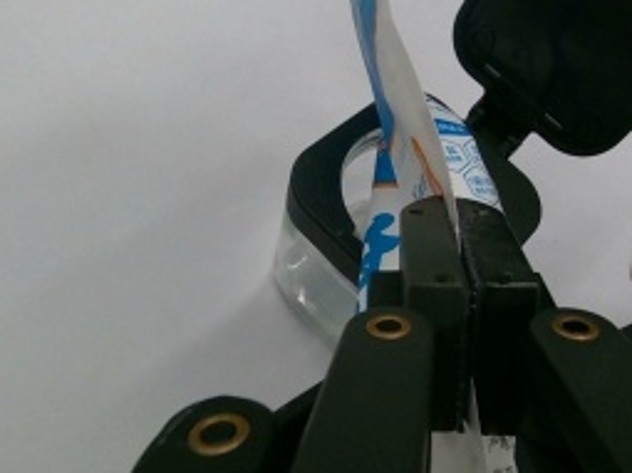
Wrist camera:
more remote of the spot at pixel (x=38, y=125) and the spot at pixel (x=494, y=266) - The spot at pixel (x=38, y=125)
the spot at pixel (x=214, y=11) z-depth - 12.3 inches
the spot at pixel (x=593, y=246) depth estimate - 11.0 inches
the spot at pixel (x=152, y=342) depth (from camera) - 8.8 inches
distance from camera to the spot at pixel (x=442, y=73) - 12.6 inches
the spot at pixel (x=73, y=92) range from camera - 10.8 inches
